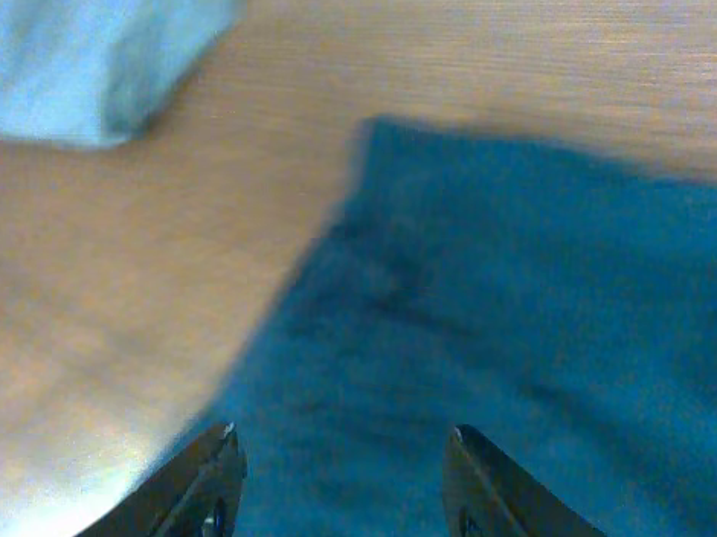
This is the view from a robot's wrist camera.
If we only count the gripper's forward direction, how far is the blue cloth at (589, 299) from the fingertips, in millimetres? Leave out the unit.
86
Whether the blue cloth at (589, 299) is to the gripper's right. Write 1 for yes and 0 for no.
1
